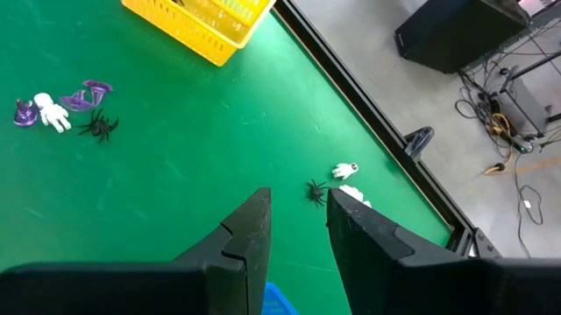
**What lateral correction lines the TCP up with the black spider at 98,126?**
Maybe 174 mm left.

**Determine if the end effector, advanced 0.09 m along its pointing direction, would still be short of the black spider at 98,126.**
yes

